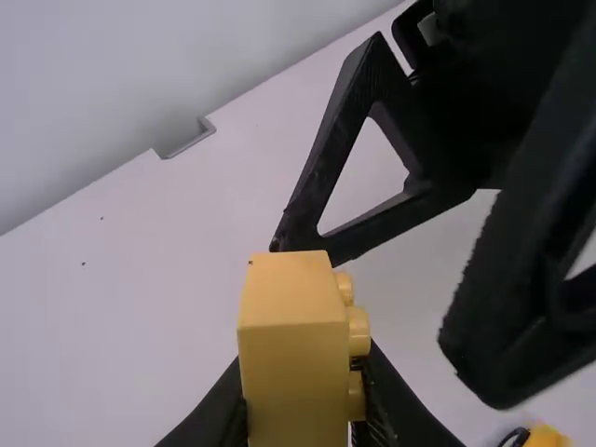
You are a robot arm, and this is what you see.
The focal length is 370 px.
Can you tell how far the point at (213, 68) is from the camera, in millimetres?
398 millimetres.

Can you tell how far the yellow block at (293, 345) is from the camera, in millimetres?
60 millimetres.

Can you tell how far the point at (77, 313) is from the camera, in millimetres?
287 millimetres.

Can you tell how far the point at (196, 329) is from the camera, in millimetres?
269 millimetres.

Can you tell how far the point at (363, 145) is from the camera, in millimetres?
352 millimetres.

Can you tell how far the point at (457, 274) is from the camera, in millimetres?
269 millimetres.

